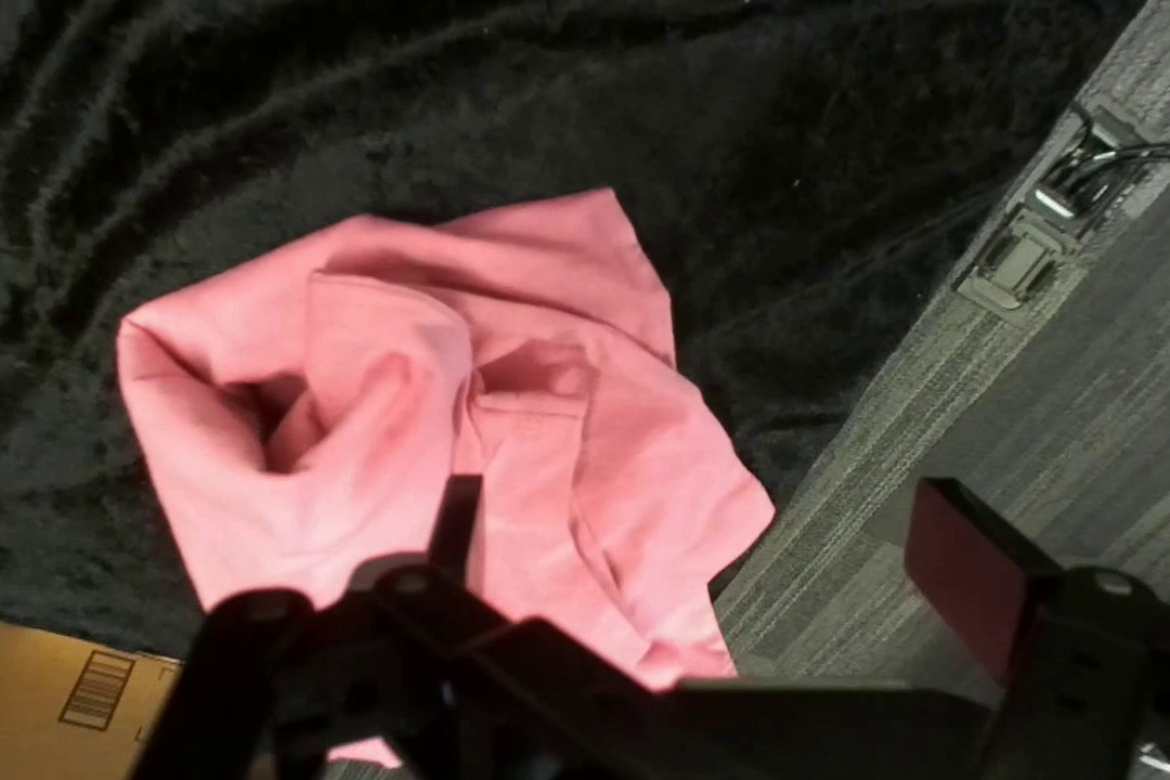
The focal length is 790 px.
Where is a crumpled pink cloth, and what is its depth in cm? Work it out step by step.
Pixel: (525, 455)
Endpoints: (155, 491), (723, 429)
Span in pixels = √((723 - 155)² + (491 - 429)²) = 571 px
Actual span ≈ 16.2 cm
Depth = focal length × actual span / span in pixels = 790 × 16.2 / 571 = 22.4 cm
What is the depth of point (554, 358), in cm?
22.0
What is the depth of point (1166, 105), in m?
1.13
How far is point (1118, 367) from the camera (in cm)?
136.0
